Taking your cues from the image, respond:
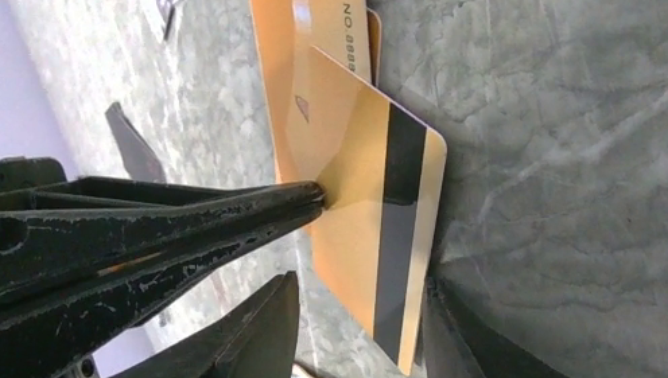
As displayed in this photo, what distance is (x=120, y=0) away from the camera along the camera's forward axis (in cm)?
31.0

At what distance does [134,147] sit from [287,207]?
0.274m

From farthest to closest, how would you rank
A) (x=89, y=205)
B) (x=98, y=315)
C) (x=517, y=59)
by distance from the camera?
(x=89, y=205), (x=98, y=315), (x=517, y=59)

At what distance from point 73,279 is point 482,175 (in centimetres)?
9.6

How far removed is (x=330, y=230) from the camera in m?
0.181

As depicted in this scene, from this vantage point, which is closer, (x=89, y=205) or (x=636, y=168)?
(x=636, y=168)

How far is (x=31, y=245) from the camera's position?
0.437 feet

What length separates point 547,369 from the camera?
8.4 centimetres

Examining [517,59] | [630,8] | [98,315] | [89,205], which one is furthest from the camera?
[89,205]

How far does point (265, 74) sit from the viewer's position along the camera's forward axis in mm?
184

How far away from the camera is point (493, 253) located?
0.410ft

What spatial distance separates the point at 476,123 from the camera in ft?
0.380

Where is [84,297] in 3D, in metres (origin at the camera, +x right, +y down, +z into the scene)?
(-0.058, 0.025, 0.139)

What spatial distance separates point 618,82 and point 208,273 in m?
0.110

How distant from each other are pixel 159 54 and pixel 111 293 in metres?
0.170

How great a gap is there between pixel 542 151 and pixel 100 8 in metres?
0.321

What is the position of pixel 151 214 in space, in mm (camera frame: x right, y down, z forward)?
(-45, 6, 148)

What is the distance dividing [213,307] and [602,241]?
32.7 centimetres

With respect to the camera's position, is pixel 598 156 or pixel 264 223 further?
pixel 264 223

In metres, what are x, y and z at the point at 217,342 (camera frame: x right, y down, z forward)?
(-0.019, 0.026, 0.099)

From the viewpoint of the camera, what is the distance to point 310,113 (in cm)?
16.8

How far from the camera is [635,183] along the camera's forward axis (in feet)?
0.291
